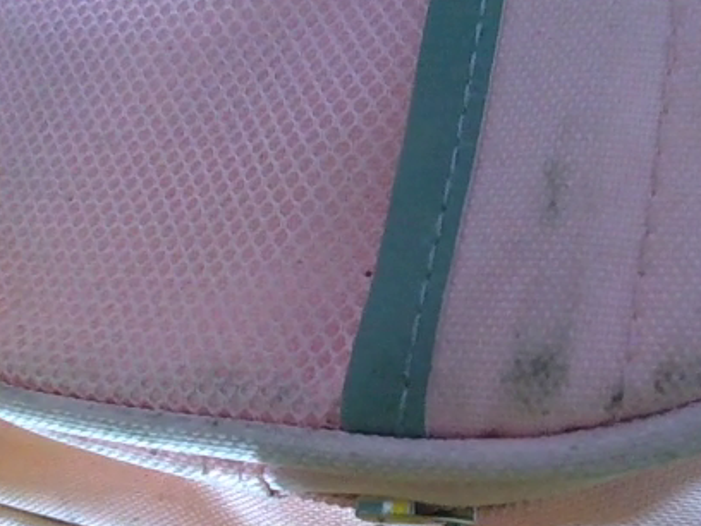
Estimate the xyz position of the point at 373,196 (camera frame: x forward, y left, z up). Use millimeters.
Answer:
(88, -3, 8)

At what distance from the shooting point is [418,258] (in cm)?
8.4

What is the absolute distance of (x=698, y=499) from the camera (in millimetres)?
94

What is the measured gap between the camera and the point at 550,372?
0.08 meters

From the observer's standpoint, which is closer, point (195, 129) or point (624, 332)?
point (624, 332)

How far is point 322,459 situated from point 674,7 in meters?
0.07

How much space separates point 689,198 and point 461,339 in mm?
33

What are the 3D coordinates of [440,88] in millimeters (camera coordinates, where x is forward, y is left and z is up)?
(87, -12, 22)

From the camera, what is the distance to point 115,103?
0.10 m

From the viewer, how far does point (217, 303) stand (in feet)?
0.30

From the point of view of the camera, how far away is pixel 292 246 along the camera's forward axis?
9.1cm

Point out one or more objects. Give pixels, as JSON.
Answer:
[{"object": "slider", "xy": [416, 511]}]

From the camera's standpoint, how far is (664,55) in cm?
8.4

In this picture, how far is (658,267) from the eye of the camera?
7.8 centimetres

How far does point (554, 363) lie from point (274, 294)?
3.7 cm

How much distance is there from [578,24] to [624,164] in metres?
0.02
